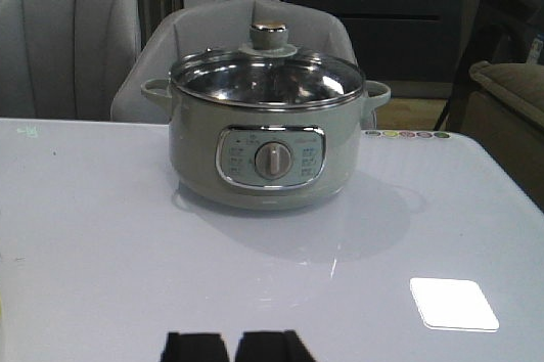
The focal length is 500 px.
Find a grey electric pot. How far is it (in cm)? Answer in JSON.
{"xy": [267, 112], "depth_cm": 53.0}
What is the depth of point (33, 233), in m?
0.576
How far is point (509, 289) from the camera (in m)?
0.509
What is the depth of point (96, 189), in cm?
66.3
